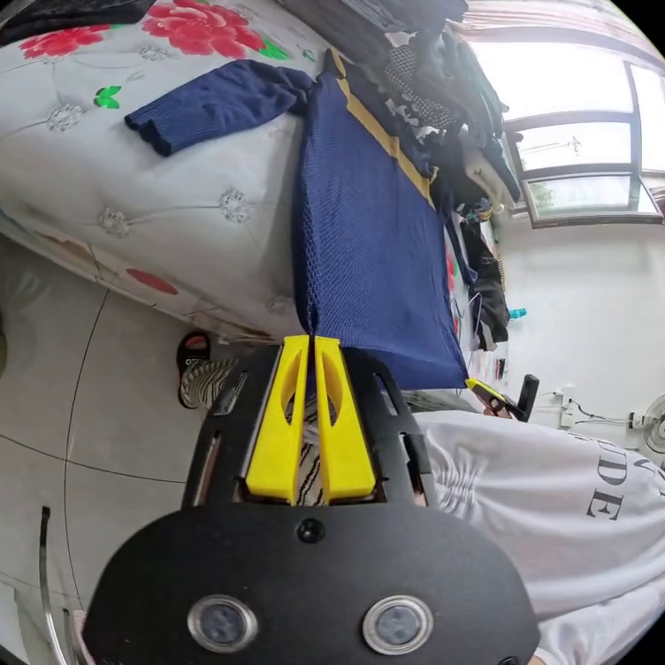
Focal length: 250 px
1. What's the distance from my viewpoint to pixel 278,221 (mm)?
about 218 millimetres
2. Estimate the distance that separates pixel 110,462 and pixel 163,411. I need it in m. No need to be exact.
about 0.26 metres
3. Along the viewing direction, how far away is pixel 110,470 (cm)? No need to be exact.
about 52 centimetres
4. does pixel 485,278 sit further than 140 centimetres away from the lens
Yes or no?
no
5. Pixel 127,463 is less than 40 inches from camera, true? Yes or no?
yes
